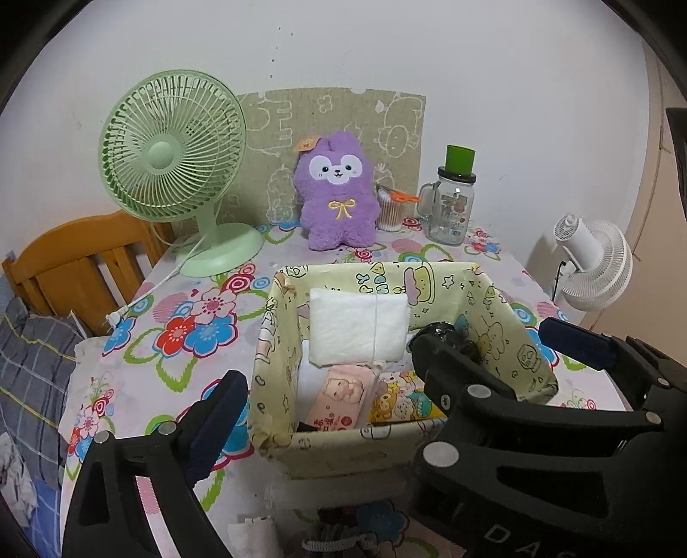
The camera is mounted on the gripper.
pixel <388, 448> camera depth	0.119 meters.
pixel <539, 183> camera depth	0.543 meters.
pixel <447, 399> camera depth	0.076 meters.
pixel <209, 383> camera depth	0.244 meters.
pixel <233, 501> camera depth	0.154 meters.
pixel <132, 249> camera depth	0.495 meters.
